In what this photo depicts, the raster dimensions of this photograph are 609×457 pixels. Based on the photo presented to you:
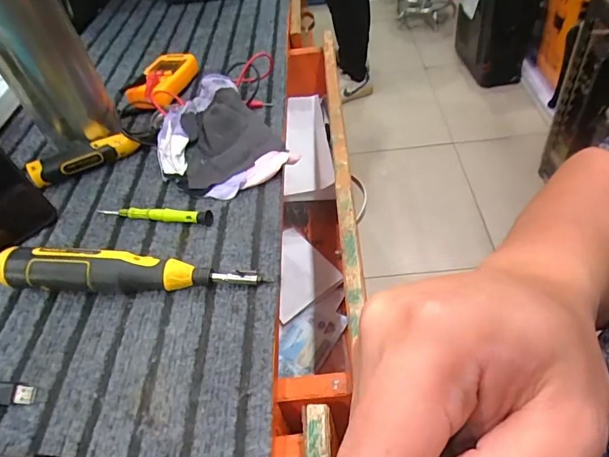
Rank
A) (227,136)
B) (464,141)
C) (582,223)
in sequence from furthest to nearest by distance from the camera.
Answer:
(464,141) > (227,136) > (582,223)

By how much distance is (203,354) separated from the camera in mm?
344

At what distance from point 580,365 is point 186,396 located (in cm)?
26.7

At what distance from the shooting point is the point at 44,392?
0.344 m

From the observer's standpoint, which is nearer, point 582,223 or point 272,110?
point 582,223

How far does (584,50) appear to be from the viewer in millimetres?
1207

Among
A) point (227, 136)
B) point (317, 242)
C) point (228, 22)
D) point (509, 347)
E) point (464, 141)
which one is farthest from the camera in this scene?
point (464, 141)

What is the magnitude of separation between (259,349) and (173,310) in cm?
8.8

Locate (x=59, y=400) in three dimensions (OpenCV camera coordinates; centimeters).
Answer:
(-17.9, 12.6, 33.8)

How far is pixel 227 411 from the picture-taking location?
311mm

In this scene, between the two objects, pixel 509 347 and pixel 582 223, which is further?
pixel 582 223

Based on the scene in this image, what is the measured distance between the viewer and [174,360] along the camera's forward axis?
1.127ft

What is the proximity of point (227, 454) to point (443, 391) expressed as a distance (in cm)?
21.4

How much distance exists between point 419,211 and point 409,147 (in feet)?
0.972

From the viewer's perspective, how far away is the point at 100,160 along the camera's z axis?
52.6cm

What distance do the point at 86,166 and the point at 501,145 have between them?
155.8cm

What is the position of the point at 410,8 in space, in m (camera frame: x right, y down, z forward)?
(0.603, -1.249, 2.456)

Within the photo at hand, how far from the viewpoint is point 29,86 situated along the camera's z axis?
50.3cm

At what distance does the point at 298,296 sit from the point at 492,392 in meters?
0.446

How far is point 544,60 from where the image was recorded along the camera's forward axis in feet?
5.743

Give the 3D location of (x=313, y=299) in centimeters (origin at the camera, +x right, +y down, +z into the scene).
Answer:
(1.3, 9.0, 55.9)

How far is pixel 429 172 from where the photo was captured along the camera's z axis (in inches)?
64.47

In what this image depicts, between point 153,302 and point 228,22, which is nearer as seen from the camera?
point 153,302
